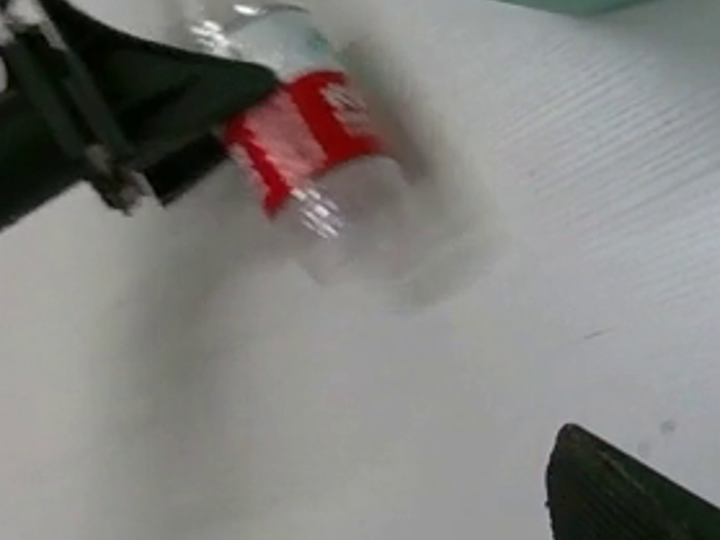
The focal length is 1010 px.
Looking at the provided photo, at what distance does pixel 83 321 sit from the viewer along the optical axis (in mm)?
681

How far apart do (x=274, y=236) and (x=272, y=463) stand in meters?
0.133

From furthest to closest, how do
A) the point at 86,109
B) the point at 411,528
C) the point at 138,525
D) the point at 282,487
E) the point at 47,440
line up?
1. the point at 47,440
2. the point at 138,525
3. the point at 282,487
4. the point at 411,528
5. the point at 86,109

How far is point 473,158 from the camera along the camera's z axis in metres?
0.503

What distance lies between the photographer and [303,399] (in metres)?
0.571

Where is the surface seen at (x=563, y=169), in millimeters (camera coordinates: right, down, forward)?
(93, -46, 476)

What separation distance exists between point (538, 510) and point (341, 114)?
0.692ft

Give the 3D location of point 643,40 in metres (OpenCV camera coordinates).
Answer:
(0.122, -0.099, 0.452)

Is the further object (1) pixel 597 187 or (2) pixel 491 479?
(2) pixel 491 479

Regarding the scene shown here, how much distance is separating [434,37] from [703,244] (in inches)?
6.57

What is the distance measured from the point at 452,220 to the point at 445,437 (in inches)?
4.35

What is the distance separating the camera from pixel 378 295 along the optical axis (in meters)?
0.539

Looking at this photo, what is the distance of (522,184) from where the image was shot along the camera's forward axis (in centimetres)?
48.9

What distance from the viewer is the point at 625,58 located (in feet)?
1.503

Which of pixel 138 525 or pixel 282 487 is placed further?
pixel 138 525

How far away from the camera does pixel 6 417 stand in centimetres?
73.9

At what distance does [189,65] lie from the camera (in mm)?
467

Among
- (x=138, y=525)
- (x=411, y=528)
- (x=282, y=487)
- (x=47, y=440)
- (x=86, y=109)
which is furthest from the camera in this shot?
(x=47, y=440)

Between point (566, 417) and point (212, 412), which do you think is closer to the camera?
point (566, 417)

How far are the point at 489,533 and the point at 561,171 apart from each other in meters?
0.181

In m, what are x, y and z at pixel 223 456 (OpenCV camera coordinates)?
(-0.084, 0.114, 0.610)

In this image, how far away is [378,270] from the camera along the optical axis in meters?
0.538

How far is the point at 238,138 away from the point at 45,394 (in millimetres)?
321
